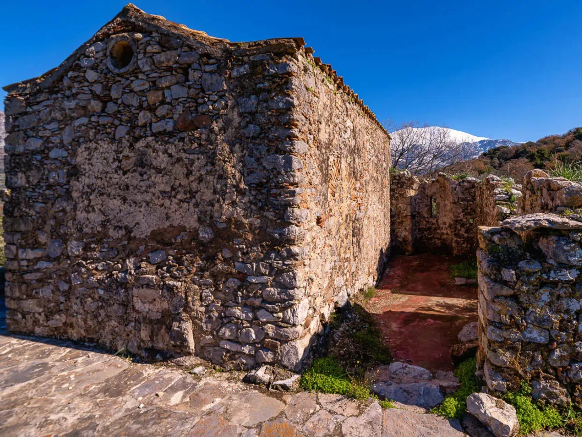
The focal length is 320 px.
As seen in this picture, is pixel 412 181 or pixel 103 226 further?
pixel 412 181

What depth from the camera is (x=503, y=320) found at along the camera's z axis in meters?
3.13

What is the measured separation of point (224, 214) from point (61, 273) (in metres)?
2.78

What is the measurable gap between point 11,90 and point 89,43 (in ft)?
5.16

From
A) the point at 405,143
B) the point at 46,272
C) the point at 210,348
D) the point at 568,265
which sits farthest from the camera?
the point at 405,143

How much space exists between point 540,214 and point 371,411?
266 centimetres

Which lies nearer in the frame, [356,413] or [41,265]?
[356,413]

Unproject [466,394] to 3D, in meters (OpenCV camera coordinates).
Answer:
(1.80, 1.80, 3.29)

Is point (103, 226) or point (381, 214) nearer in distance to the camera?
point (103, 226)

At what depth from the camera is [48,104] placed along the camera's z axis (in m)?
4.77

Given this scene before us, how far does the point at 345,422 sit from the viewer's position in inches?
121

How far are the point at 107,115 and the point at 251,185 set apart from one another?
7.65 feet

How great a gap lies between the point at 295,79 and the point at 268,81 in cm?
32

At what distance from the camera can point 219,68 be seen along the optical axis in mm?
3942

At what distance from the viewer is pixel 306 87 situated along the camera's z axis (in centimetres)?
402

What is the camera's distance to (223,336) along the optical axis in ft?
13.0

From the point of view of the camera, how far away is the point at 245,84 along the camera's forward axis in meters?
3.87

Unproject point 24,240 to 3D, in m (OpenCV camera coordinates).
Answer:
(-3.95, 0.33, 4.90)

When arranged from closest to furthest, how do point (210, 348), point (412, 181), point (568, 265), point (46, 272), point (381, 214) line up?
point (568, 265) → point (210, 348) → point (46, 272) → point (381, 214) → point (412, 181)

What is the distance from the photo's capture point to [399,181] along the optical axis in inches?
462

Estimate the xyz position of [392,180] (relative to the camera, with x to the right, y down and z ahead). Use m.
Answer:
(3.74, -1.39, 11.85)

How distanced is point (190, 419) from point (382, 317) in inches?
153

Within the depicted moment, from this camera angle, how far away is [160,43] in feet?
13.6
